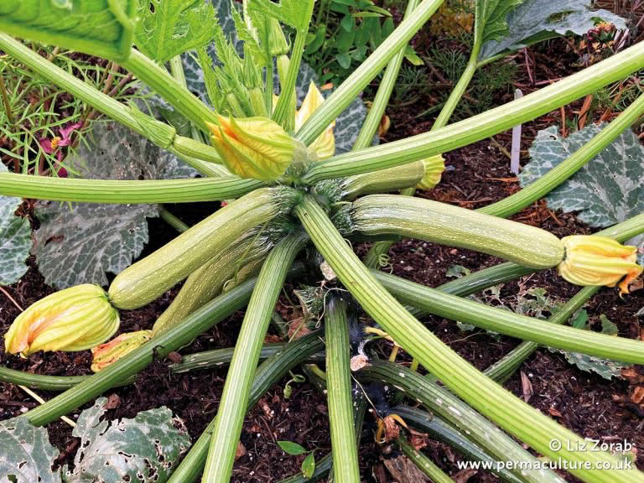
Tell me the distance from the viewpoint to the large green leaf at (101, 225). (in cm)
About 92.8 centimetres.
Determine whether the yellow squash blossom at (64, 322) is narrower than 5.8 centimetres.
Yes.
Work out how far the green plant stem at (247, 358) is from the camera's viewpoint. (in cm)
About 63.9 centimetres.
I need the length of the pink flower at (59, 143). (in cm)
About 5.5 centimetres.
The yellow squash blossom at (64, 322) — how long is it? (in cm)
About 8.6 centimetres.
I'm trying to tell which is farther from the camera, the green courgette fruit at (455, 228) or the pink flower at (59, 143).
The pink flower.
